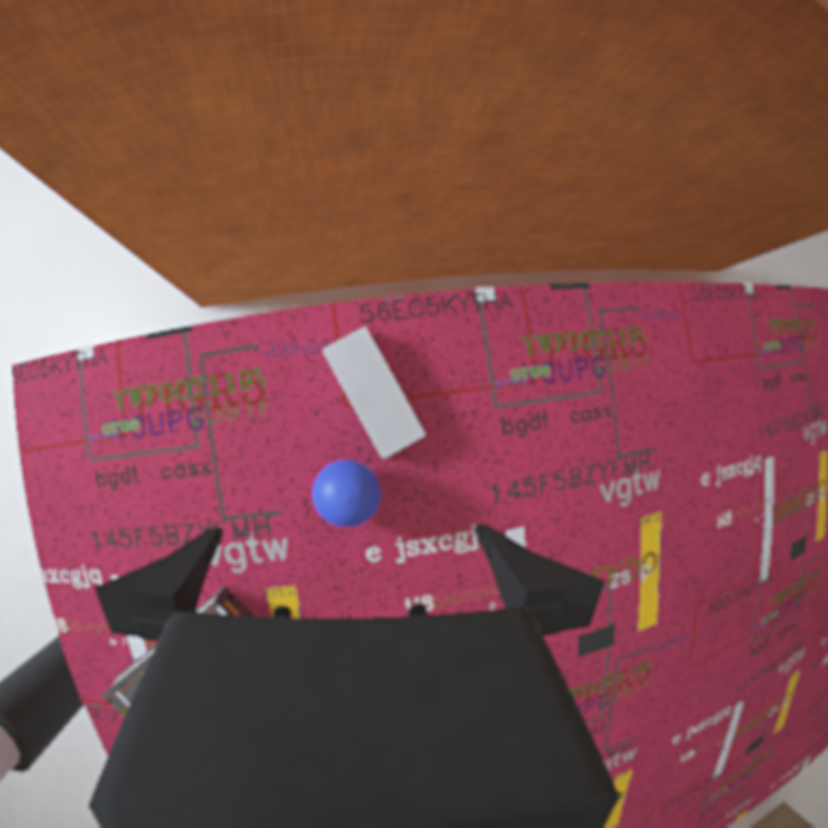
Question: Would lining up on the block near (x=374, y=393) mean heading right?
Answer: Yes.

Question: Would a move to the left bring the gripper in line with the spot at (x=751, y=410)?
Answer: No.

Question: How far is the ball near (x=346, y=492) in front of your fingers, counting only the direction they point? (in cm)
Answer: 9.3 cm.

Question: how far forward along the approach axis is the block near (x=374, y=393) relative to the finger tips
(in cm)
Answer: 13.5 cm.

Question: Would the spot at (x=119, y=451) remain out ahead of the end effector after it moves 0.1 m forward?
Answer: Yes.

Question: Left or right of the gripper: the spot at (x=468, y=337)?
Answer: Right.

